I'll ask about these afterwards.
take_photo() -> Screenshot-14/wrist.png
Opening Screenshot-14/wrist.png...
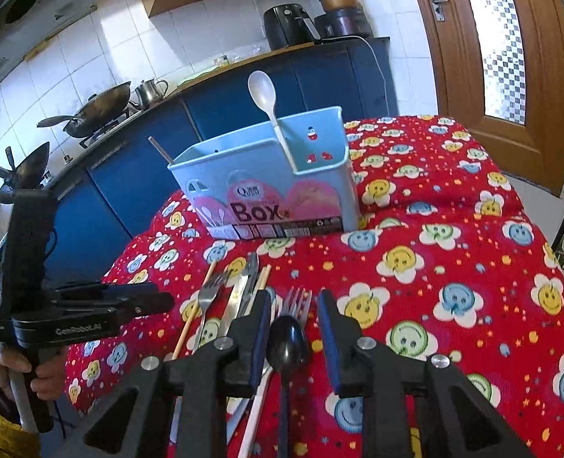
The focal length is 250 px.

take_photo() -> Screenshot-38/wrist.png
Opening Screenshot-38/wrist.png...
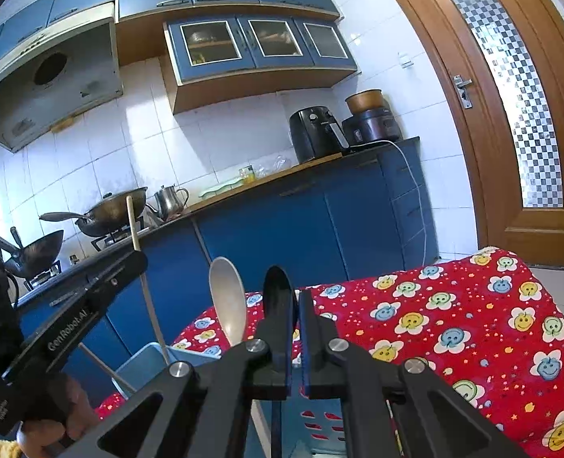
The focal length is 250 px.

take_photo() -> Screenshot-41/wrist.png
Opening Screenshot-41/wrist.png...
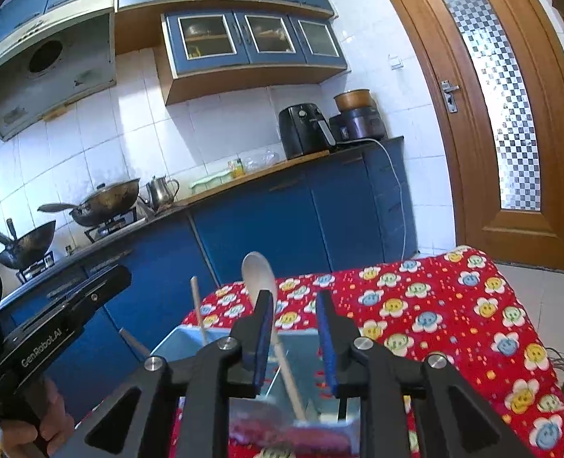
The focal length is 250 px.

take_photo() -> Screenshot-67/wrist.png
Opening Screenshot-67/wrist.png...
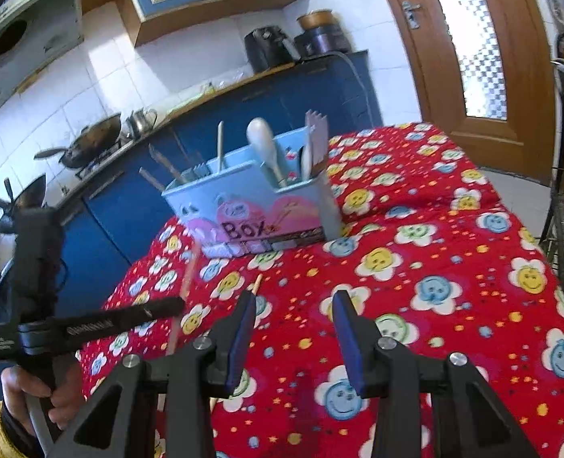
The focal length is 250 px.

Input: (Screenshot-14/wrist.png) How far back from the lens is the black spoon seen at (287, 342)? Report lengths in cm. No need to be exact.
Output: Around 14 centimeters.
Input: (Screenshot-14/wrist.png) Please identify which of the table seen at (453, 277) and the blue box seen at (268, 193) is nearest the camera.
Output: The table.
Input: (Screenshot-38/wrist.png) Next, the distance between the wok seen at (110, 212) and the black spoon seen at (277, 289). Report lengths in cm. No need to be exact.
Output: Around 83 centimeters.
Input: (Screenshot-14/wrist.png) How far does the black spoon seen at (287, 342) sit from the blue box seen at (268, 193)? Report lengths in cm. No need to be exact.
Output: Around 14 centimeters.
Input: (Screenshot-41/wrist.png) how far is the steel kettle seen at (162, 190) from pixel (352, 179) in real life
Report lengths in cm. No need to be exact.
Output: Around 87 centimeters.
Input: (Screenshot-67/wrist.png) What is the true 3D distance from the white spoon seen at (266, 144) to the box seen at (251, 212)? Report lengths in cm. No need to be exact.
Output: Around 8 centimeters.
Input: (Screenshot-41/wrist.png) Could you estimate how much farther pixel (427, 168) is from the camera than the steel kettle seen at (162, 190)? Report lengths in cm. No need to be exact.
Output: Around 21 centimeters.
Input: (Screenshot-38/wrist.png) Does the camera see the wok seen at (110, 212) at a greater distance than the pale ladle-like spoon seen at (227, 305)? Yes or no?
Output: Yes.
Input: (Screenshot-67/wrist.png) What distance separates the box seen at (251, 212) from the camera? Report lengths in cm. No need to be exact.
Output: Around 25 centimeters.
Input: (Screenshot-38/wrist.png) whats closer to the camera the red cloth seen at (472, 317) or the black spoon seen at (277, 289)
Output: The black spoon.
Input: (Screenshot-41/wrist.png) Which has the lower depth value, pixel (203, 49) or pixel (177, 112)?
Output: Pixel (203, 49).
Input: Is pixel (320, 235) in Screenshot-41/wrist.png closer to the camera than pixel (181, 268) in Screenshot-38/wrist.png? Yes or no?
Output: No.
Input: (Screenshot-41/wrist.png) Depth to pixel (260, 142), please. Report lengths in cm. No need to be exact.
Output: Around 137 centimeters.
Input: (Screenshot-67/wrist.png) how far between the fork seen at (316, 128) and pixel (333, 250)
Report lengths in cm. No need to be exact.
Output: Around 12 centimeters.
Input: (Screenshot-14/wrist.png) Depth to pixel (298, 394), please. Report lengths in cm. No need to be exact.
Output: Around 13 centimeters.
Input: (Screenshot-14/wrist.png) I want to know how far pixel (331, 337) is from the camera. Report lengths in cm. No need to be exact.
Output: Around 9 centimeters.
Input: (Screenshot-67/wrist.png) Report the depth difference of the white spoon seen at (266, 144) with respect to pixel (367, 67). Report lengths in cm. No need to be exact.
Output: Around -97 centimeters.
